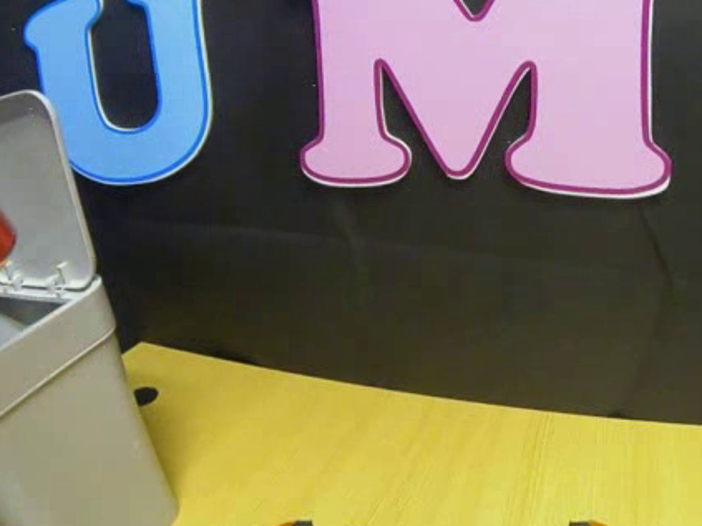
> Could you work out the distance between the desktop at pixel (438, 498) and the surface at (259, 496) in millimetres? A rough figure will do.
176 mm
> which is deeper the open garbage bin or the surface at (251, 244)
the surface at (251, 244)
